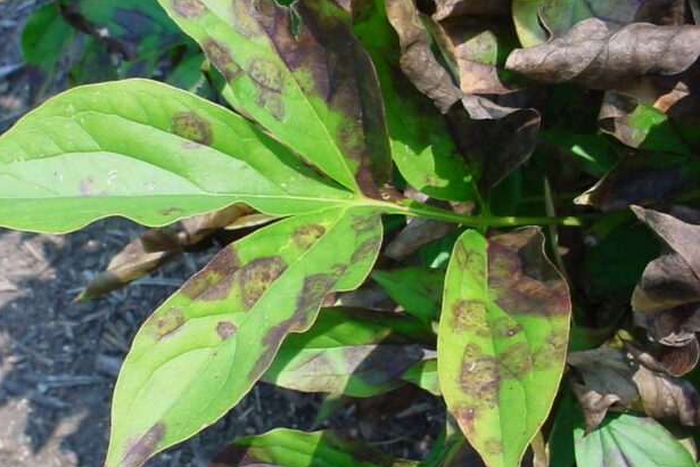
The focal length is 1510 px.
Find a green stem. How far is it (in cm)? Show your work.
Position in the image: (475, 219)
Edges: (377, 203), (582, 223)
Apparent size = √((582 − 377)² + (223 − 203)²) = 206 px
Actual size ≈ 5.2 cm
Depth = focal length × actual size ÷ apparent size = 1510 × 5.2 ÷ 206 = 38.1 cm
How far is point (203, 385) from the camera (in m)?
0.343
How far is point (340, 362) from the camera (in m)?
0.418
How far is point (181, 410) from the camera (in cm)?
34.0
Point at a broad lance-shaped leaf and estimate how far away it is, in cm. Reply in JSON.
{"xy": [129, 165], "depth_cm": 36.3}
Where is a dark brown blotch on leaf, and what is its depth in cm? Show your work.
Position in the image: (213, 278)
Edges: (190, 298), (237, 255)
Apparent size = √((237 − 190)² + (298 − 255)²) = 64 px
Actual size ≈ 1.5 cm
Depth = focal length × actual size ÷ apparent size = 1510 × 1.5 ÷ 64 = 35.4 cm
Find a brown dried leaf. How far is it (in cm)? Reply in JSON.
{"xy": [462, 109], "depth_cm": 37.3}
